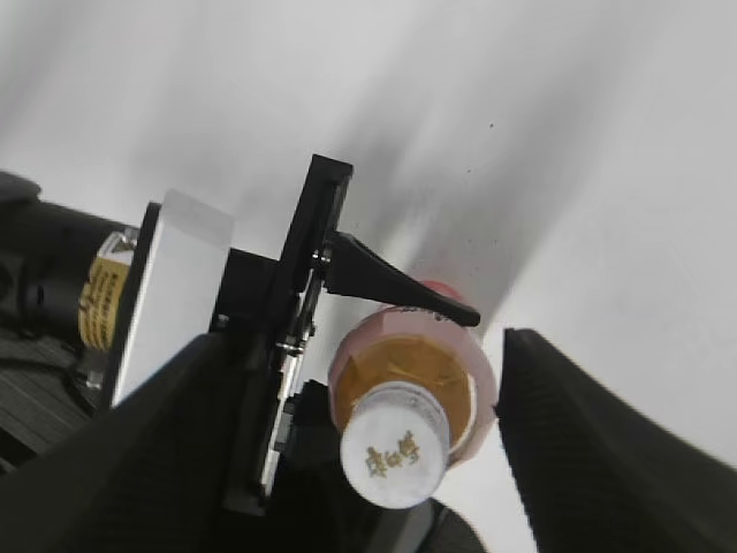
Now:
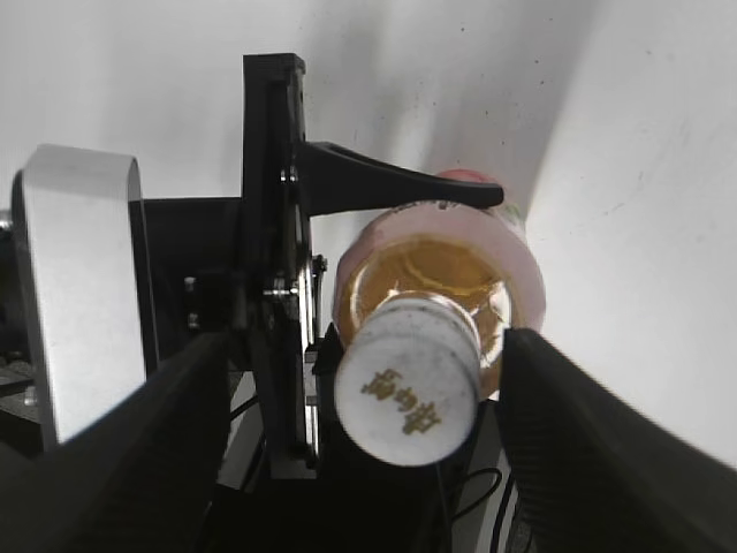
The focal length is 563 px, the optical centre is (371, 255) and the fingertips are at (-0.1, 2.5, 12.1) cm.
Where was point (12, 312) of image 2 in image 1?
[57, 299]
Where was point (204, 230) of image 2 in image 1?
[243, 280]
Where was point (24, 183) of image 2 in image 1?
[159, 218]
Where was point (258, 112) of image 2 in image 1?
[311, 199]
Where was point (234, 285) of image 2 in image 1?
[256, 332]
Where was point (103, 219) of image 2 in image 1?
[205, 261]
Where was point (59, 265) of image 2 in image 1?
[161, 286]
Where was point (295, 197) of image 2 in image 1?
[323, 274]
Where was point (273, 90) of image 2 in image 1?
[327, 186]
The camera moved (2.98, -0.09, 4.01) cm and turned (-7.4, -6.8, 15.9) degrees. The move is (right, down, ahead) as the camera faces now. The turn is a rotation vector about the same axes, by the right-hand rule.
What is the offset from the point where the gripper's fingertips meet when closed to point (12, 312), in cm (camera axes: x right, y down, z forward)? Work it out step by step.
Same point in image 1: (57, 299)
Lens distortion: small
With the camera's turn undone = (57, 299) rotated by (7.4, 6.8, -15.9) degrees = (154, 297)
Shift in x = 154 - 12 = 142 px
Pixels from centre = 154 - 371 = -217 px
Depth = (focal length * move right - pixels from centre * move ahead) / shift = (563 * 2.98 - (-217) * 4.01) / 142 = (1677.74 - (-870.17)) / 142 = 2547.91 / 142 = 17.9 cm
Right of the camera: about -11.2 cm
Down from the camera: about 1.8 cm
Offset = (right, down, depth) - fingertips = (-11.2, 1.8, 17.9) - (-0.1, 2.5, 12.1) = (-11.1, -0.7, 5.8) cm
Between the fingers? no
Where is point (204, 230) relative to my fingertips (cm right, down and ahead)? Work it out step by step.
Same point in image 1: (243, 280)
Lens distortion: small
With the camera's turn undone = (243, 280) rotated by (7.4, 6.8, -15.9) degrees = (313, 233)
Shift in x = 313 - 204 = 109 px
Pixels from centre = 313 - 371 = -58 px
Depth = (focal length * move right - pixels from centre * move ahead) / shift = (563 * 2.98 - (-58) * 4.01) / 109 = (1677.74 - (-232.58)) / 109 = 1910.32 / 109 = 17.5 cm
Right of the camera = (x - centre x) * depth / focal length = (204 - 371) * 17.5 / 563 = -5.2 cm
Down from the camera = (y - centre y) * depth / focal length = (230 - 255) * 17.5 / 563 = -0.8 cm
Offset = (right, down, depth) - fingertips = (-5.2, -0.8, 17.5) - (-0.1, 2.5, 12.1) = (-5.1, -3.3, 5.4) cm
Between the fingers? no
